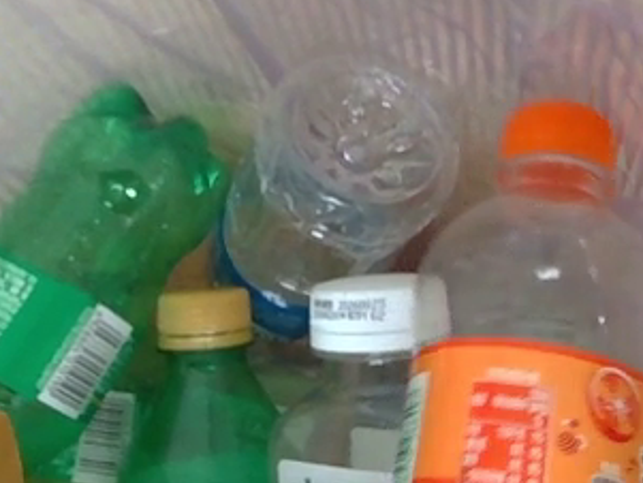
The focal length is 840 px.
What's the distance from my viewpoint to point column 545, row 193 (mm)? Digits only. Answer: 216
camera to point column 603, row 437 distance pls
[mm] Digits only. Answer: 173
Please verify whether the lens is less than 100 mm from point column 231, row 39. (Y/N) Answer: N
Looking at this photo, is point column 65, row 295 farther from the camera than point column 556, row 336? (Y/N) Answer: Y
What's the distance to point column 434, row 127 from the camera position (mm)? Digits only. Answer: 256
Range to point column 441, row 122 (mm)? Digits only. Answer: 257
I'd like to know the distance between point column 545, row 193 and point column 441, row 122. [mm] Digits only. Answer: 52
